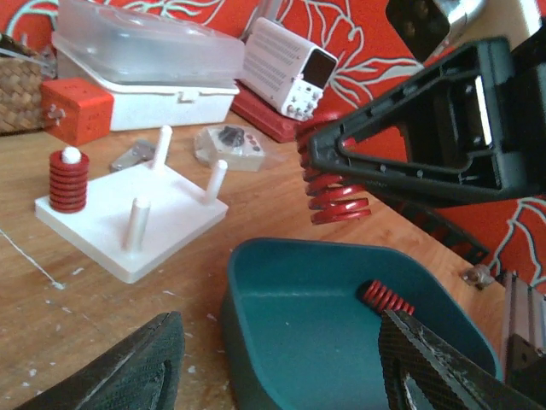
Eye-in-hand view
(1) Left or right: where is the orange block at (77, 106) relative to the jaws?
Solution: left
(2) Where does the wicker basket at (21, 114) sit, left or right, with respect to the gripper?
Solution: left
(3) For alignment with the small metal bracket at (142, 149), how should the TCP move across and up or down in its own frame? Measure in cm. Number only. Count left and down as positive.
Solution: [+18.5, +4.8]
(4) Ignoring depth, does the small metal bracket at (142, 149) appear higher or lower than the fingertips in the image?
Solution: higher
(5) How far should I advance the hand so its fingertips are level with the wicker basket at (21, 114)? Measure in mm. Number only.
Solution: 294
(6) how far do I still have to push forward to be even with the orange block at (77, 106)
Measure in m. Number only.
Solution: 0.320
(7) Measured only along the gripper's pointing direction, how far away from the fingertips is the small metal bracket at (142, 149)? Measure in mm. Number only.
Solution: 358
